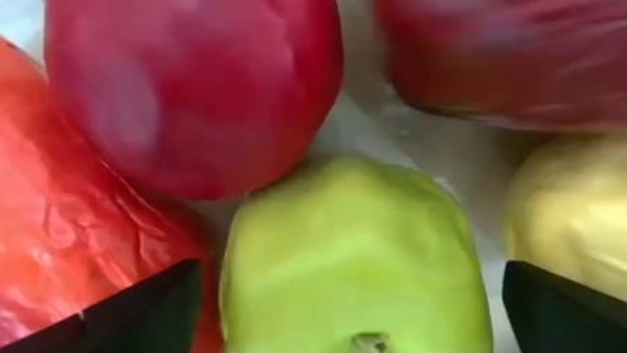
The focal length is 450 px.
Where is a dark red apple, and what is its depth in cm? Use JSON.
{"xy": [193, 50], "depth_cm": 8.3}
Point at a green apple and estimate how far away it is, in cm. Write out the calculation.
Position in the image: (357, 323)
Edges: (221, 301), (486, 301)
Span in pixels = 486 - 221 = 265 px
Real span ≈ 6.0 cm
Distance = focal length * real span / span in pixels = 450 * 6.0 / 265 = 10.2 cm
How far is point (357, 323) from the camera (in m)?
0.094
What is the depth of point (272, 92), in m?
0.088
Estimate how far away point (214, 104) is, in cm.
8.7
